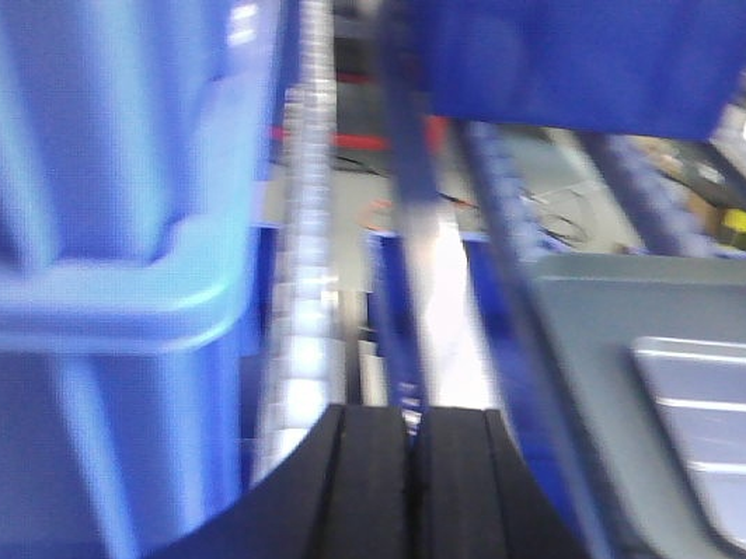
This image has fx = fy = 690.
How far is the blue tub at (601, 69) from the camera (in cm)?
65.1
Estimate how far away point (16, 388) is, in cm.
20.7
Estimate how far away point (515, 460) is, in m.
0.10
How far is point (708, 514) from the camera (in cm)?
31.2
